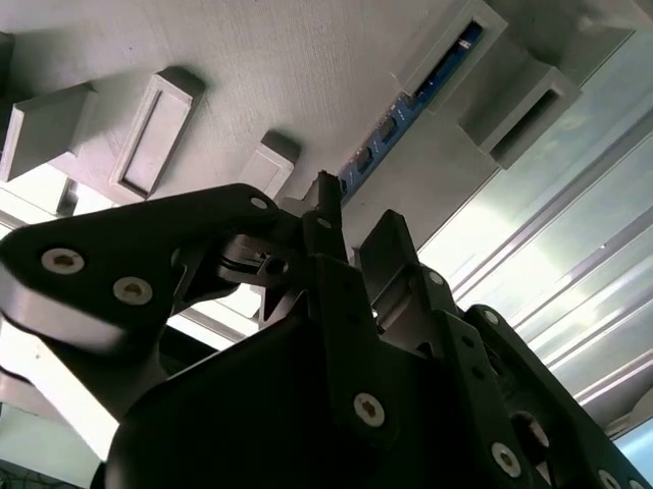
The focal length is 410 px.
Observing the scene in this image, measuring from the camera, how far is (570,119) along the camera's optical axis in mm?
167

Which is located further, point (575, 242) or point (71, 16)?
point (575, 242)

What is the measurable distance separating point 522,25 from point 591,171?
74 mm

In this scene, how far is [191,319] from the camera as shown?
244mm

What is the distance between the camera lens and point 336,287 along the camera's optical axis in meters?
0.09

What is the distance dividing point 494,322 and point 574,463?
43mm

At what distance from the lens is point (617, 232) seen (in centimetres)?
19.3

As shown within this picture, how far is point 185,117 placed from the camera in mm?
163

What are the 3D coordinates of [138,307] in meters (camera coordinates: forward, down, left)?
(0.069, 0.011, 0.032)

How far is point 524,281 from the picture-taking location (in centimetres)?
21.1

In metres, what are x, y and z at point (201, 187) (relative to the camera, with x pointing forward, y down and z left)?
(0.188, -0.025, 0.058)

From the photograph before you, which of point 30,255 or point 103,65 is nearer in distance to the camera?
point 30,255

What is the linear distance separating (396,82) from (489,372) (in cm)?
11.6

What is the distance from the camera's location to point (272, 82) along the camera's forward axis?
0.16 meters

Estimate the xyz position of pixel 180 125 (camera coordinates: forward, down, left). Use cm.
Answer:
(16.5, -4.7, 5.9)

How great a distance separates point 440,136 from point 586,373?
0.597 ft

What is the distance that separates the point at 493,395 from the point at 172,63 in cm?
16.0

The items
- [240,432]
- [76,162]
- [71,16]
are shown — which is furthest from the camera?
[76,162]

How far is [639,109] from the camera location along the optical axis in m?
0.16

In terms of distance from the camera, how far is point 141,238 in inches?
3.26

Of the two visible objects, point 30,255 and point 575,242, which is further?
point 575,242

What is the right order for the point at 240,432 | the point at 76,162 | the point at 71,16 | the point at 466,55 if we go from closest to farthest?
the point at 240,432 → the point at 466,55 → the point at 71,16 → the point at 76,162

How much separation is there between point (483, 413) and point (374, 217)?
0.12 m
